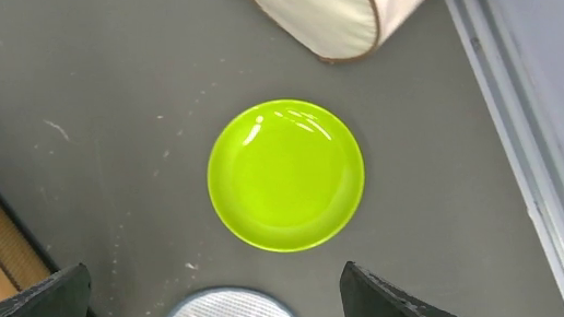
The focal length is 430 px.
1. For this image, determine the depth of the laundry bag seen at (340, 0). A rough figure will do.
About 0.34 m
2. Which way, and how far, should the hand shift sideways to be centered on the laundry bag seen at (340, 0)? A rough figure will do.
Right by 0.10 m
